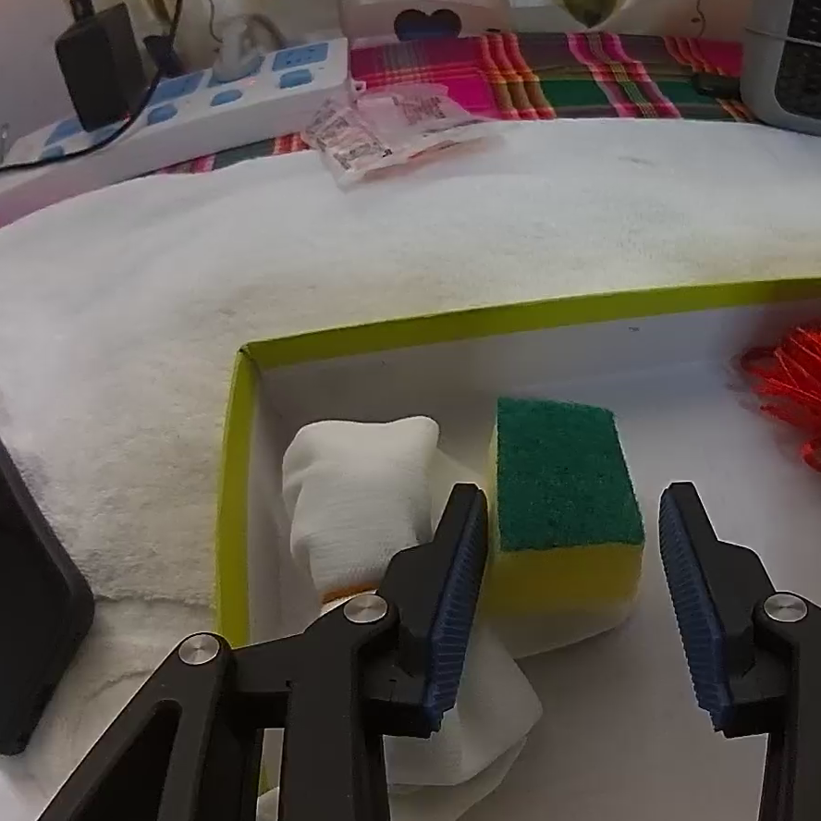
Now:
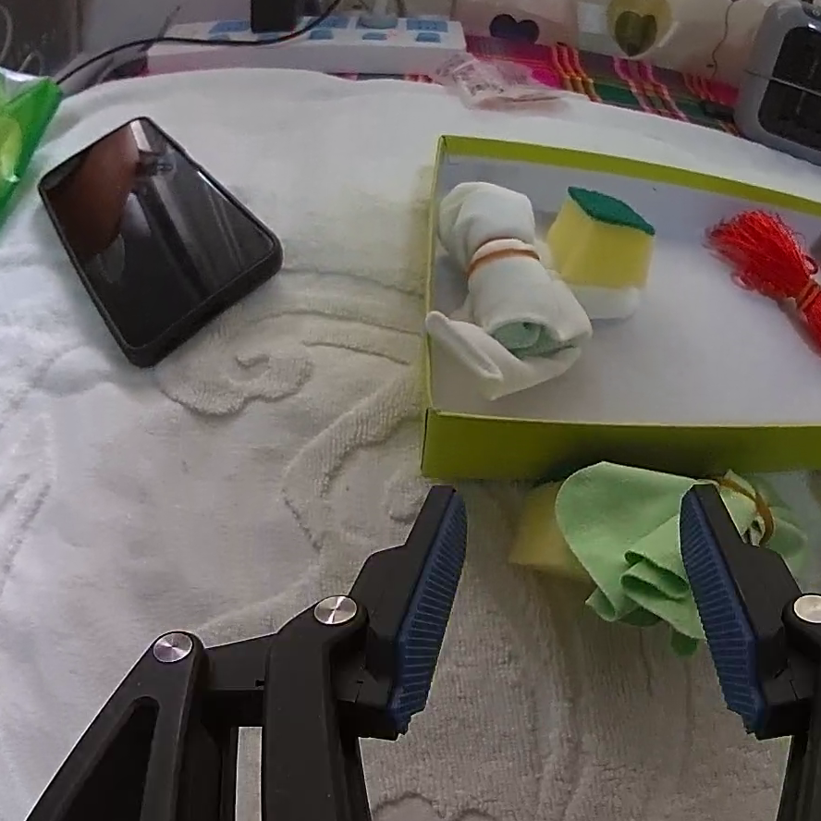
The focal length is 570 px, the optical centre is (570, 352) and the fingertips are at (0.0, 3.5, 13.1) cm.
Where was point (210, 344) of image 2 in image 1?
[58, 734]
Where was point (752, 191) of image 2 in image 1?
[799, 286]
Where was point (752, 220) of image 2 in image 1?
[810, 345]
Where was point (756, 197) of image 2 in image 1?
[807, 293]
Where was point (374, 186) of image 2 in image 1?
[190, 416]
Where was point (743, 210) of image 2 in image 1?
[791, 321]
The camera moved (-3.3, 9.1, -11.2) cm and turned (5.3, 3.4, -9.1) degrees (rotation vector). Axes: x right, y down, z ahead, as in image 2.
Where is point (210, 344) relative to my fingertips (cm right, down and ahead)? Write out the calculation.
In image 1: (58, 734)
Lens distortion: too large to triangulate
Depth by eye ≈ 17.6 cm
Right of the camera ≈ -13.0 cm
Down from the camera ≈ -0.3 cm
Offset = (right, down, depth) - fingertips = (-13.0, -0.3, 17.6) - (0.0, 3.5, 13.1) = (-13.0, -3.8, 4.5) cm
If I closed now, would that point be between the fingertips? no
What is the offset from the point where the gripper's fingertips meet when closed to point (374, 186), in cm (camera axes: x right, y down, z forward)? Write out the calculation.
In image 1: (190, 416)
Lens distortion: too large to triangulate
Depth by eye ≈ 25.0 cm
Right of the camera ≈ -9.2 cm
Down from the camera ≈ -7.9 cm
Offset = (right, down, depth) - fingertips = (-9.2, -7.9, 25.0) - (0.0, 3.5, 13.1) = (-9.2, -11.4, 11.9) cm
If I closed now, would that point be between the fingertips? no
